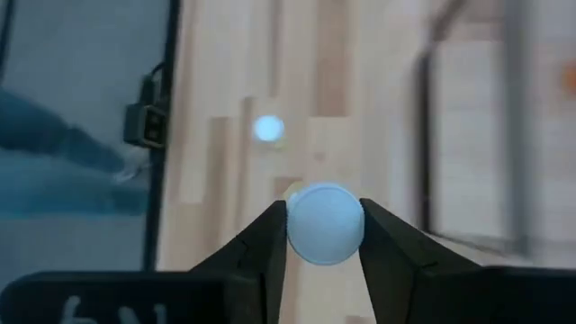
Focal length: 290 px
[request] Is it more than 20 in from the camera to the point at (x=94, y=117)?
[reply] Yes.
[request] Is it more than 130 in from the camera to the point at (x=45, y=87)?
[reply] No.
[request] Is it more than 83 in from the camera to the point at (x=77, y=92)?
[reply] No.
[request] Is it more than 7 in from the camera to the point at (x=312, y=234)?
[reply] No.
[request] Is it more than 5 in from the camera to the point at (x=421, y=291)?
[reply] No.
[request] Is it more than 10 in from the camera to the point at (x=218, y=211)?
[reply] Yes.
